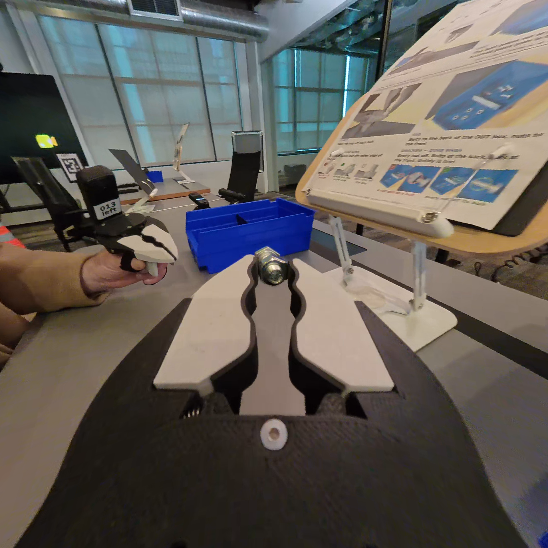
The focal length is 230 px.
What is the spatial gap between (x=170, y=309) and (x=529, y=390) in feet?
1.61

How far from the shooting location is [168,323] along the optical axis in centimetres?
8.3

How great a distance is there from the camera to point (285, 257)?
57.2 centimetres

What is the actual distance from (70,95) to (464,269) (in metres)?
5.90

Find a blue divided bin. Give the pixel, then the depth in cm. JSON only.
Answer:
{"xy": [249, 228], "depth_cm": 49.6}

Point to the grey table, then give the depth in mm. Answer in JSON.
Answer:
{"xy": [89, 341], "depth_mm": 352}

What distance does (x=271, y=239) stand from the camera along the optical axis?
53.7 cm

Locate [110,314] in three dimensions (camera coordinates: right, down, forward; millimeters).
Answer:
(-292, 72, 411)

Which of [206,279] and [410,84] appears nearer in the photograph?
[410,84]

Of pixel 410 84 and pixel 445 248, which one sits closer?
pixel 445 248

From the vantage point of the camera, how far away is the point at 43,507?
0.04m

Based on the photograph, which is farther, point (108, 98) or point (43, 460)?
point (108, 98)

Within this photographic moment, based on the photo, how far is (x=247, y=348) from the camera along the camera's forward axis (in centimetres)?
7.4

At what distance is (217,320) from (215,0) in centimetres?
588.6

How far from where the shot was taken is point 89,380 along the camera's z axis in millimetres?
290

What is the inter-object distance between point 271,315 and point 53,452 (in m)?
0.28

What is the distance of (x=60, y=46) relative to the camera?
11.290 ft

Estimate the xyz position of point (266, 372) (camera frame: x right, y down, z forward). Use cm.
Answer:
(-1.0, 12.1, 28.5)

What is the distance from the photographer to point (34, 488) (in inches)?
7.74
